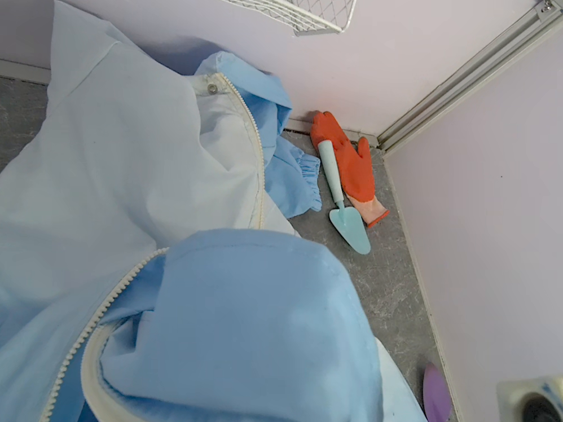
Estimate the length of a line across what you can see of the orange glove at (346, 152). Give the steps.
True size ~ 21.4 cm
Edge pixels: (321, 113), (386, 214)
Apparent size = sqrt((386 - 321)**2 + (214 - 113)**2) = 120 px
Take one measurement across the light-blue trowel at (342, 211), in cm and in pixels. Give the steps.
True size ~ 18.8 cm
Edge pixels: (317, 147), (359, 252)
Apparent size = sqrt((359 - 317)**2 + (252 - 147)**2) = 113 px
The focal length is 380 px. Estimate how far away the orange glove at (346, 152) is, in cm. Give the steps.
Depth = focal length * true size / apparent size = 380 * 21.4 / 120 = 67.8 cm
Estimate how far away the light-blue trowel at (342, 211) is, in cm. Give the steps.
Depth = focal length * true size / apparent size = 380 * 18.8 / 113 = 63.2 cm
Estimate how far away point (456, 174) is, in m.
0.733
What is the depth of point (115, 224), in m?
0.360
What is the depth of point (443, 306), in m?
0.772
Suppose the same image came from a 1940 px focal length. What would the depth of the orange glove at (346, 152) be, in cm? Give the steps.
Depth = focal length * true size / apparent size = 1940 * 21.4 / 120 = 346.0 cm
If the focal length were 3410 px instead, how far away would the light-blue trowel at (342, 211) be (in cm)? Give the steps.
Depth = focal length * true size / apparent size = 3410 * 18.8 / 113 = 567.3 cm
